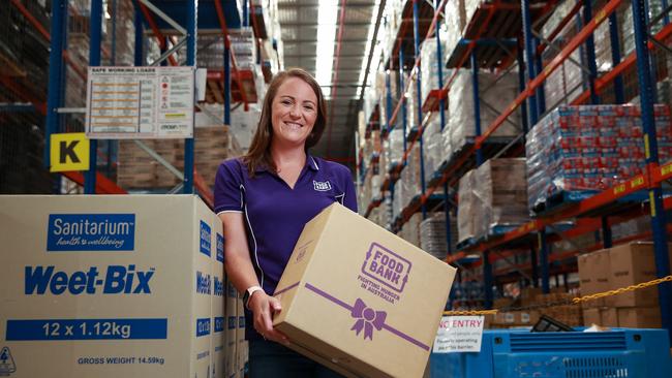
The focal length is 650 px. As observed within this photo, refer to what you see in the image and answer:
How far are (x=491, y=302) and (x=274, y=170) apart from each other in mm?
7248

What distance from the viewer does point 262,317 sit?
1679 mm

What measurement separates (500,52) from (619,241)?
3.03 m

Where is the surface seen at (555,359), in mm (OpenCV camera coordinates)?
(842, 656, 2492)

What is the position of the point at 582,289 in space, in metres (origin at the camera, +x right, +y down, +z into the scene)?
(1.94, 0.79, 5.12)

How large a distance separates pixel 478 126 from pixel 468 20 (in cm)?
132

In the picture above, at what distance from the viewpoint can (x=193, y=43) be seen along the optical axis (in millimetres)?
4934

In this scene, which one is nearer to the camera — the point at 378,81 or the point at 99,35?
the point at 99,35

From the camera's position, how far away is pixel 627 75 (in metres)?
7.21

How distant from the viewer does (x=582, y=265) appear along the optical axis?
16.8ft

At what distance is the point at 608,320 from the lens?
4801 millimetres

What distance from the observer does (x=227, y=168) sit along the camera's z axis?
2.03 meters

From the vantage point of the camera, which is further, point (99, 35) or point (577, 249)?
point (577, 249)

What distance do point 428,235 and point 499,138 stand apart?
3.03 meters

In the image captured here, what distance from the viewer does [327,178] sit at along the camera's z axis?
2.14m

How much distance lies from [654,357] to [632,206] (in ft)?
12.1

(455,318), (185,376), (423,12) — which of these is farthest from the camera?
(423,12)

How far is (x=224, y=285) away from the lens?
202 cm

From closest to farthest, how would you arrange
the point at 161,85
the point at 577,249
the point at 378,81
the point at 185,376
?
the point at 185,376
the point at 161,85
the point at 577,249
the point at 378,81

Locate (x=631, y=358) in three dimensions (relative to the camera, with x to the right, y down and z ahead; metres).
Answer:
(1.14, 0.66, 2.52)

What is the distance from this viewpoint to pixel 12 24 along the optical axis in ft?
22.6

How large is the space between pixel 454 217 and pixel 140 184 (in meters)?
6.51

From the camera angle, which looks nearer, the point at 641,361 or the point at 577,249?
the point at 641,361
